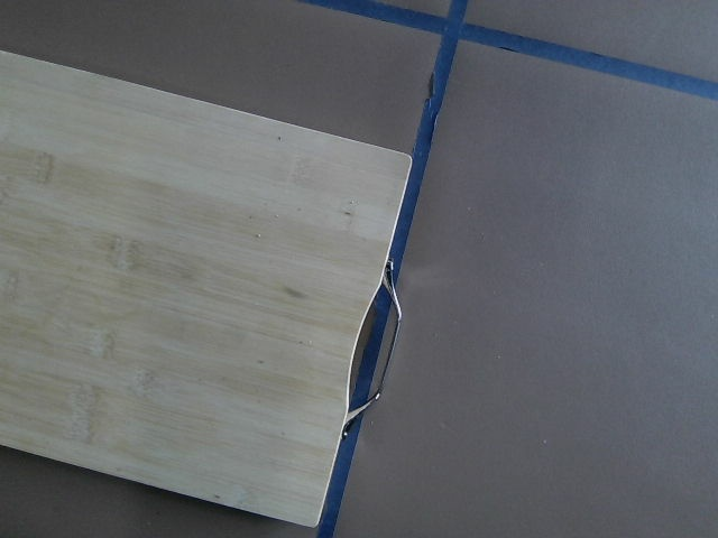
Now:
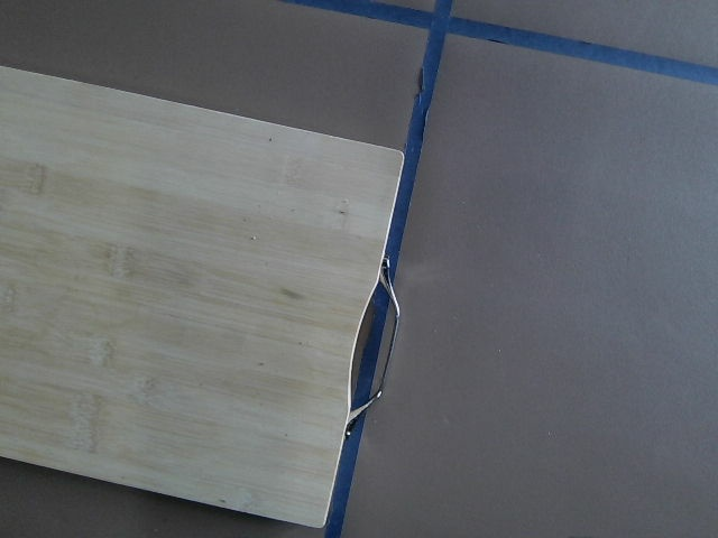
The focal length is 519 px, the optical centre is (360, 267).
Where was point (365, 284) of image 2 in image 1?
[367, 285]
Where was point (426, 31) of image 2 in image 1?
[439, 36]
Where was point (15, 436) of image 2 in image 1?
[11, 424]
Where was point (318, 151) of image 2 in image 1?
[326, 152]
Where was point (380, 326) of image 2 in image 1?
[381, 328]
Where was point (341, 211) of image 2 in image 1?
[347, 212]
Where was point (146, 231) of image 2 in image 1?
[151, 224]
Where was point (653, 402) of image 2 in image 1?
[649, 415]
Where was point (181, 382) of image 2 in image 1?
[180, 377]
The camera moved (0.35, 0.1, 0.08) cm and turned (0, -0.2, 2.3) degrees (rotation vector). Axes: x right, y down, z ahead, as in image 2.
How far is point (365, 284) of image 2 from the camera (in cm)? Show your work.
In image 1: (367, 285)
Lens distortion: small
With the camera's turn undone = (367, 285) rotated by (0, 0.2, -2.3) degrees = (370, 285)
Shift in x = 370 - 365 = 5 px, too small to triangulate
Estimated depth ≈ 32.2 cm
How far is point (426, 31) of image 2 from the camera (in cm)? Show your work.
In image 1: (439, 36)
Lens distortion: small
With the camera's turn undone = (439, 36) rotated by (0, 0.2, -2.3) degrees = (432, 33)
Shift in x = 432 - 426 = 6 px, too small to triangulate
Estimated depth ≈ 32.6 cm
